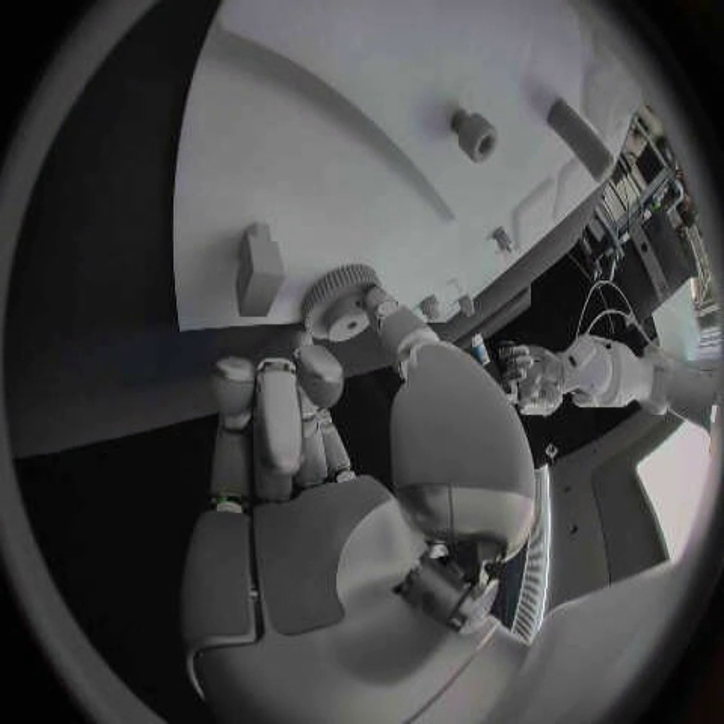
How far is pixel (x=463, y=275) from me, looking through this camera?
Its depth is about 21.3 centimeters.
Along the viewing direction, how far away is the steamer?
I'd need a view that shows the steamer, and this one doesn't.
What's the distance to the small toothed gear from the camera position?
Estimated at 13.0 centimeters.
